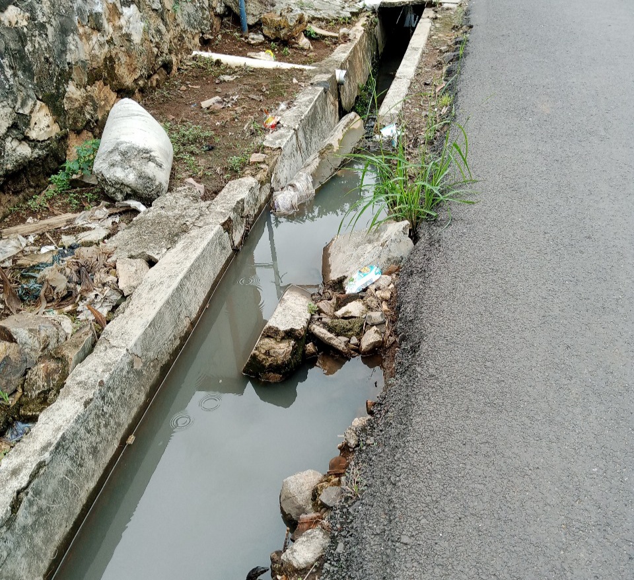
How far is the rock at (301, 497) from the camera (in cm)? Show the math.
Edges: (306, 470), (290, 524)
True size: about 26.0 cm
Size in pixels = sqrt((306 - 290)^2 + (524 - 470)^2) = 56 px
Focal length: about 540 px
Distance from the camera = focal length * true size / size in pixels = 540 * 26.0 / 56 = 250.7 cm
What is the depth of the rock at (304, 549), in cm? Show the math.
Edges: (324, 530), (287, 570)
True size: about 20.7 cm
Size in pixels = sqrt((324 - 287)^2 + (570 - 530)^2) = 54 px
Distance from the camera = focal length * true size / size in pixels = 540 * 20.7 / 54 = 207.0 cm
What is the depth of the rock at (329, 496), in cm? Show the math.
Edges: (319, 496), (342, 496)
True size: about 9.7 cm
Size in pixels = 342 - 319 = 23 px
Distance from the camera = focal length * true size / size in pixels = 540 * 9.7 / 23 = 227.7 cm
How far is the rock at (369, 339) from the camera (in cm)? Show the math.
Edges: (372, 326), (372, 353)
True size: about 16.2 cm
Size in pixels = 353 - 326 = 27 px
Distance from the camera = focal length * true size / size in pixels = 540 * 16.2 / 27 = 324.0 cm
